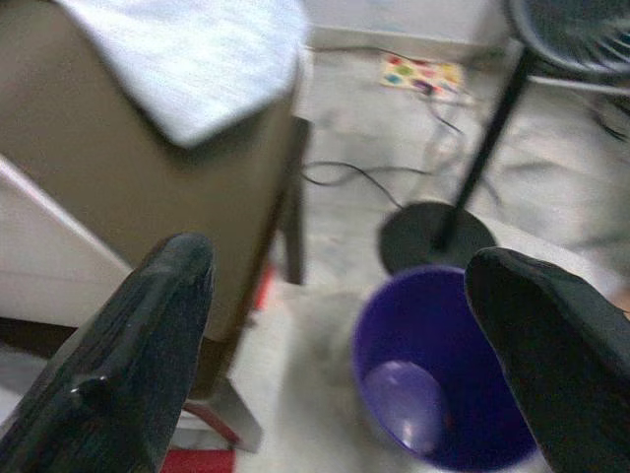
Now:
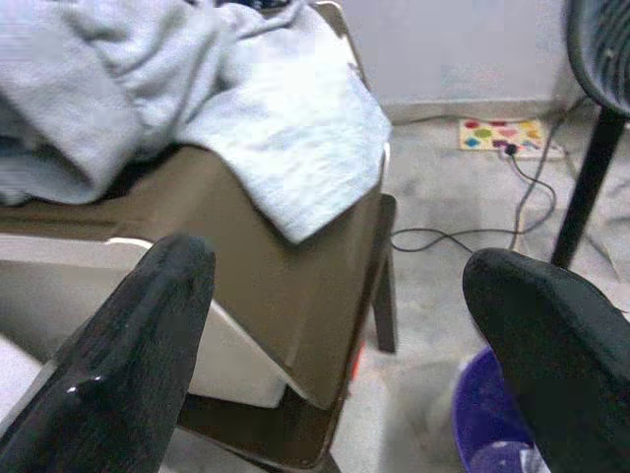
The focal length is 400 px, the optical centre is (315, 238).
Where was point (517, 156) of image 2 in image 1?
[433, 97]
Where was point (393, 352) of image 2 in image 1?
[300, 283]
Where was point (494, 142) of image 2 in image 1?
[414, 81]
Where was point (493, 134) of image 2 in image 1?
[414, 73]
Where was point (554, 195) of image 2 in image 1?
[463, 139]
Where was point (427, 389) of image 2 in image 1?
[331, 318]
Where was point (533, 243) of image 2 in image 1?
[438, 185]
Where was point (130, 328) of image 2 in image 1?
on the gripper
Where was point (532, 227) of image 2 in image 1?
[439, 168]
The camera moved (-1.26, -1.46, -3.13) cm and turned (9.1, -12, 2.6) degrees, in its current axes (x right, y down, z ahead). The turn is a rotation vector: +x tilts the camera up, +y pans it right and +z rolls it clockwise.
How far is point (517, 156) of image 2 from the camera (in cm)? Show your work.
Match in image 1: (433, 97)
Lens distortion: small
With the camera's turn undone = (433, 97) rotated by (-9.1, 12, -2.6) degrees = (518, 149)
Disparity in y = 149 - 156 = -7 px, too small to triangulate
Estimated depth ≈ 129.3 cm
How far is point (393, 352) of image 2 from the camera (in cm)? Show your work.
Match in image 1: (300, 283)
Lens distortion: small
With the camera's turn undone = (300, 283) rotated by (-9.1, 12, -2.6) degrees = (389, 349)
Disparity in x = 389 - 393 = -4 px, too small to triangulate
Estimated depth ≈ 89.9 cm
